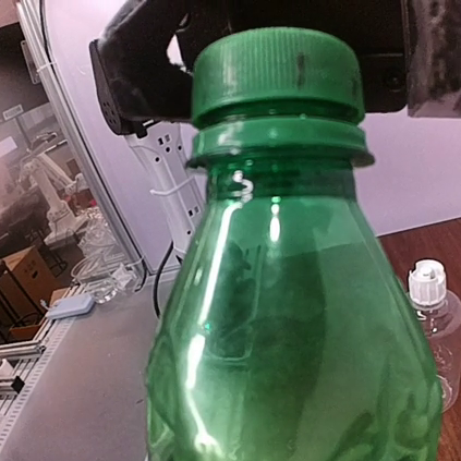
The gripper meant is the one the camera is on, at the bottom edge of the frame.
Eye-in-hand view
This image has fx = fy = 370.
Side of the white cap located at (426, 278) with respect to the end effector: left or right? right
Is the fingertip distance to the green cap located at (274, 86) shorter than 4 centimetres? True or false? false
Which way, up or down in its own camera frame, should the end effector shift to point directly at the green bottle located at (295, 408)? up
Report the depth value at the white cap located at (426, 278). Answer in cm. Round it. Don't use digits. twenty-nine centimetres
